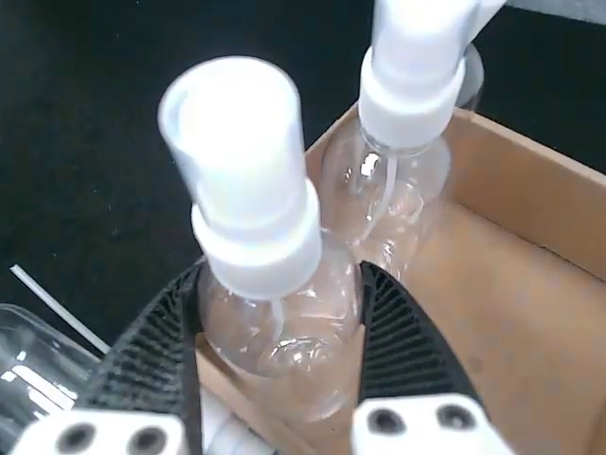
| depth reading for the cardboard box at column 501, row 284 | 7.6 in |
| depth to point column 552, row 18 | 11.1 in |
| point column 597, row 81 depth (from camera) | 9.9 in |
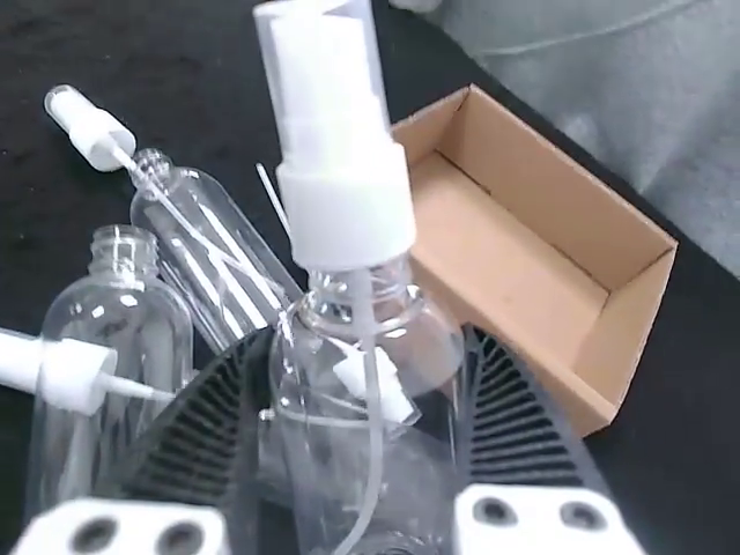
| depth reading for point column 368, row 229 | 3.5 in |
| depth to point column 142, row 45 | 12.8 in |
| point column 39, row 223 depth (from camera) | 8.9 in |
